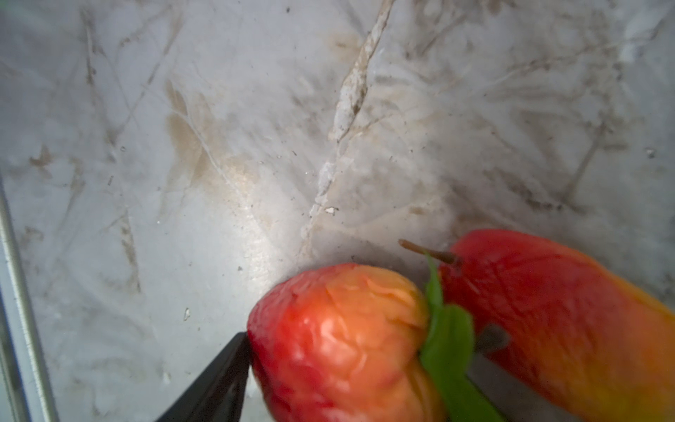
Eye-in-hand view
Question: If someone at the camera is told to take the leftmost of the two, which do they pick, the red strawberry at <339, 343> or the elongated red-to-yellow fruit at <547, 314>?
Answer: the red strawberry

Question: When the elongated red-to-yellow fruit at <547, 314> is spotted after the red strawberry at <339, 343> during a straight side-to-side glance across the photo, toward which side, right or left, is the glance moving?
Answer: right

